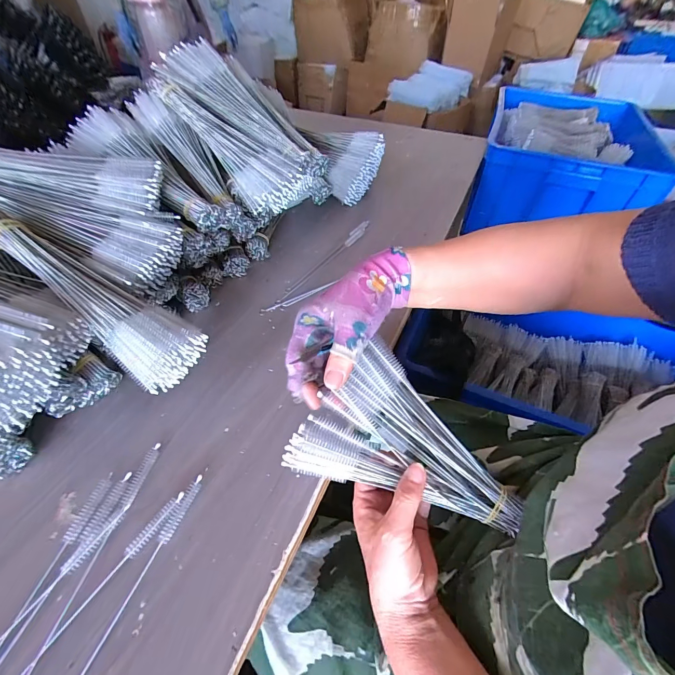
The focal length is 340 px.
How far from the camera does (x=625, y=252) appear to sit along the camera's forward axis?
25.0 centimetres

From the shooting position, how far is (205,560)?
10.84 inches

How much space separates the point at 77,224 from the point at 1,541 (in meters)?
0.300

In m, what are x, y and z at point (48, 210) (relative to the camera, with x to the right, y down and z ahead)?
(-0.305, -0.134, 0.363)

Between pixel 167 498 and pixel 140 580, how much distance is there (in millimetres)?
60

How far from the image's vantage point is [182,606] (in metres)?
0.256

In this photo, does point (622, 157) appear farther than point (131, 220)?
Yes

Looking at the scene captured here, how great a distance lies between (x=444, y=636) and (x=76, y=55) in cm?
102.4

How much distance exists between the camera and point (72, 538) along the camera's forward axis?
0.911ft

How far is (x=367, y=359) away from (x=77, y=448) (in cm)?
29.3

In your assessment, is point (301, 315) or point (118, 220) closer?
point (301, 315)

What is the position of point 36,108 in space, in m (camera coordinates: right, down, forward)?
(-0.508, -0.386, 0.582)

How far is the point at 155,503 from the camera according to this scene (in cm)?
29.9

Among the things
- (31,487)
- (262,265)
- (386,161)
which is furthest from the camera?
(386,161)

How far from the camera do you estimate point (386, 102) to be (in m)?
2.244

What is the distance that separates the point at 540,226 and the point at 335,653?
16.30 inches

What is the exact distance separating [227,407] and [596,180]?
35.00 inches

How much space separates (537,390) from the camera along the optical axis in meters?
0.794

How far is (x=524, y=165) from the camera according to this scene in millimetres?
778

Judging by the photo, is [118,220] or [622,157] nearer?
[118,220]

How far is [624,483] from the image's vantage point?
20.2 centimetres

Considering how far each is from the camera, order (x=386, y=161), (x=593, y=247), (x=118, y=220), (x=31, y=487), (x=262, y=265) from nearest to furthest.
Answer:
1. (x=593, y=247)
2. (x=31, y=487)
3. (x=118, y=220)
4. (x=262, y=265)
5. (x=386, y=161)

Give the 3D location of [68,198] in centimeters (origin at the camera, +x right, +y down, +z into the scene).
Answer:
(-29.4, -15.2, 37.6)
